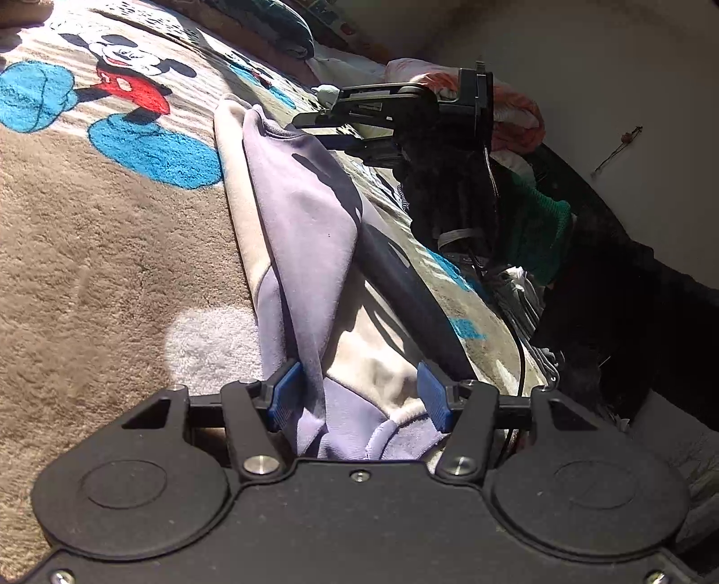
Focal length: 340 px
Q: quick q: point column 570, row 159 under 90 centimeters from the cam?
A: no
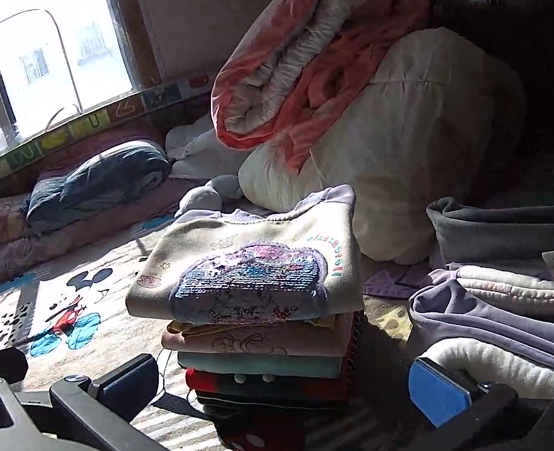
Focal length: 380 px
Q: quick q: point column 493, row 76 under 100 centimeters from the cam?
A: yes
